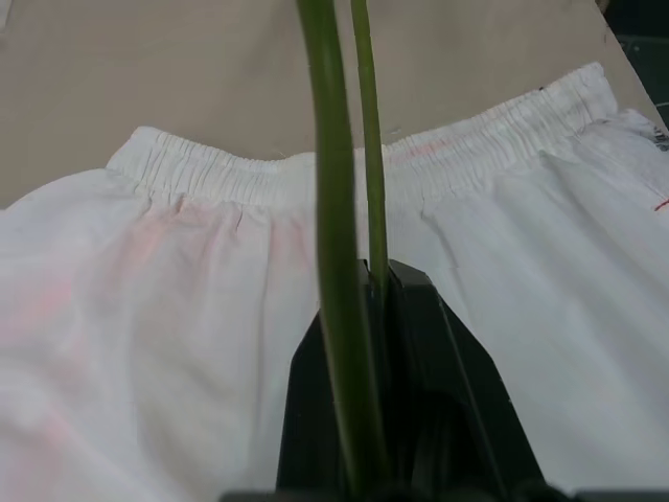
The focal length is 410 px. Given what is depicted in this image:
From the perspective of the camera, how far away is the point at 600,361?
0.509 ft

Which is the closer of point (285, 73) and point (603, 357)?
point (603, 357)

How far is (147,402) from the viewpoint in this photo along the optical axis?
156 millimetres

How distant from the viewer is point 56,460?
0.496 ft

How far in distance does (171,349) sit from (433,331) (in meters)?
0.126

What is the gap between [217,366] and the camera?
0.161 meters

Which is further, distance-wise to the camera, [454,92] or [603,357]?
[454,92]

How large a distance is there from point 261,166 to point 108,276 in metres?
0.083

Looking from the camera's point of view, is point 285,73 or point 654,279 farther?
point 285,73

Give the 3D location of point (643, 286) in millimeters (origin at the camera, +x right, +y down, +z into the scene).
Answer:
(123, 13, 161)

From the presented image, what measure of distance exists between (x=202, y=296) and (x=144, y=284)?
25 mm

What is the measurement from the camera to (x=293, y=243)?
0.182 m

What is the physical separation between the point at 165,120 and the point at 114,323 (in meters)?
0.122

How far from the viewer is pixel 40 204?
18.4cm

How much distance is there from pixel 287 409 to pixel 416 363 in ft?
0.068

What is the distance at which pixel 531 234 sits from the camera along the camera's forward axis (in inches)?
6.90

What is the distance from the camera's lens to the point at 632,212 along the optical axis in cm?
16.6

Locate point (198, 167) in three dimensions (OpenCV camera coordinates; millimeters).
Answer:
(-61, -40, 193)

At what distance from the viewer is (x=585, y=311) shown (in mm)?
162

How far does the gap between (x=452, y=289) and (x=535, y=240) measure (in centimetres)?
4.3

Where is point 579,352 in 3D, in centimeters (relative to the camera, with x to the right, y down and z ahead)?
(9.5, 3.8, 15.7)
